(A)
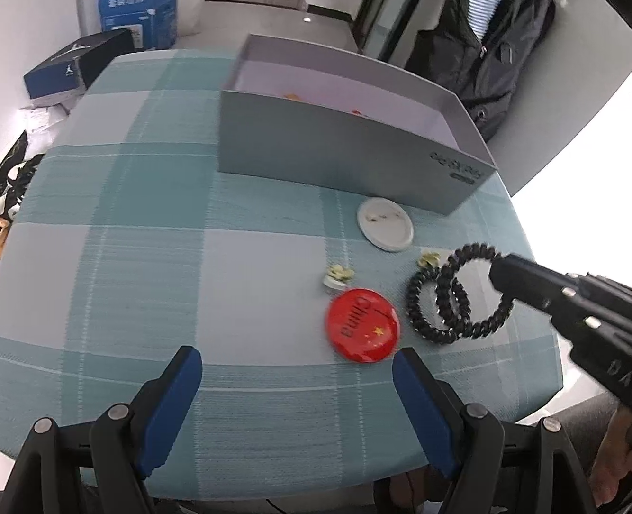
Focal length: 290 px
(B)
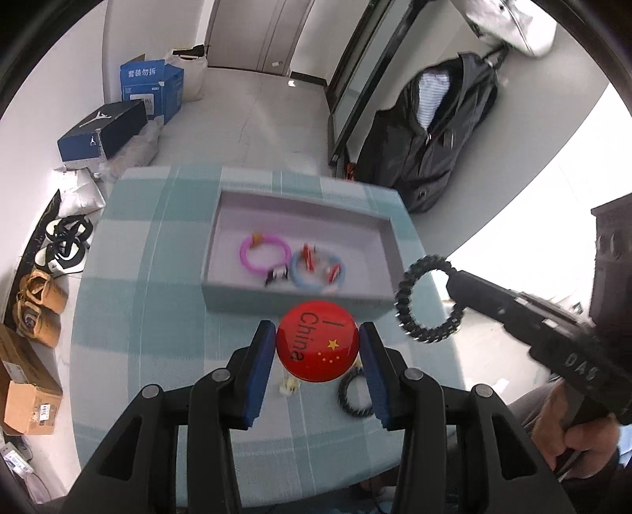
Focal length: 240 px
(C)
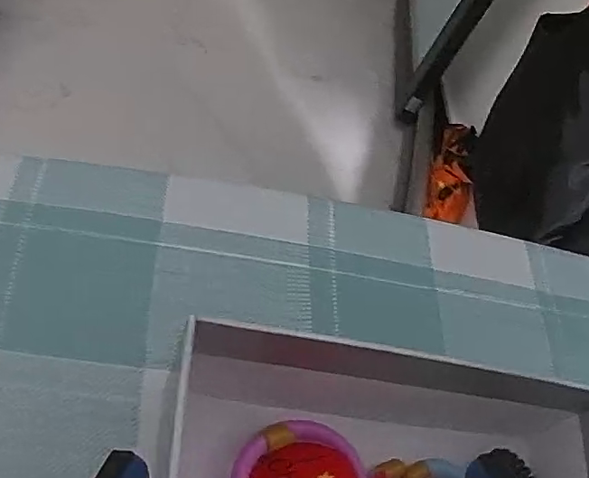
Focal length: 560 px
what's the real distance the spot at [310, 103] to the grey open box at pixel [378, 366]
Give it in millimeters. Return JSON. {"value_mm": 930}
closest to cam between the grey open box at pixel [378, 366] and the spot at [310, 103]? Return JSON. {"value": "grey open box at pixel [378, 366]"}
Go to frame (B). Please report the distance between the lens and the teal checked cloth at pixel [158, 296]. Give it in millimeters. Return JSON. {"value_mm": 195}
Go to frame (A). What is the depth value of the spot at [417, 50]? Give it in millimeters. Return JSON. {"value_mm": 482}
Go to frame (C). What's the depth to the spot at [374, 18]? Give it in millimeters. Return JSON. {"value_mm": 1385}
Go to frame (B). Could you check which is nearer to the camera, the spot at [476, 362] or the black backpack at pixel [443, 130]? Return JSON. {"value": "black backpack at pixel [443, 130]"}
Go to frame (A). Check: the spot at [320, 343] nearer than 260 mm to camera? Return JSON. {"value": true}
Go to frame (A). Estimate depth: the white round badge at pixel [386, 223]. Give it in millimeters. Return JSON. {"value_mm": 193}
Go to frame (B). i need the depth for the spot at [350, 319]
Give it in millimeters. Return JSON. {"value_mm": 118}
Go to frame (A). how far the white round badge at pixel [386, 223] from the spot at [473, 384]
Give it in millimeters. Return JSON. {"value_mm": 123}
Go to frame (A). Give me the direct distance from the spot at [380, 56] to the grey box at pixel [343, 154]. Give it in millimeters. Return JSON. {"value_mm": 970}
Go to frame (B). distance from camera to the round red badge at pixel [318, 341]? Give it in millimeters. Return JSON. {"value_mm": 115}
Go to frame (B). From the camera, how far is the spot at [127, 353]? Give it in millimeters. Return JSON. {"value_mm": 158}
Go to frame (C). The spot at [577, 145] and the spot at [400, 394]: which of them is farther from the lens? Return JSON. {"value": "spot at [577, 145]"}
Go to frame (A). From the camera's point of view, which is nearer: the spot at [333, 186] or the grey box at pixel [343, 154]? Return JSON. {"value": "grey box at pixel [343, 154]"}
